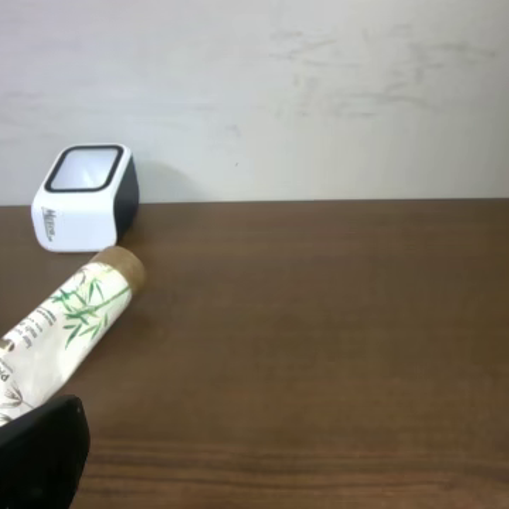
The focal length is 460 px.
Query: Would a depth camera at this viewpoint give the tube located at (20,372) a greater depth reading than the white barcode scanner located at (85,200)?
Result: no
Query: Switching sharp focus from the white barcode scanner located at (85,200) to the tube located at (20,372), should the focus distance move farther or nearer?
Result: nearer
Query: Want the tube located at (20,372) closer to the image centre? Push it from which side, right or left?
Result: left
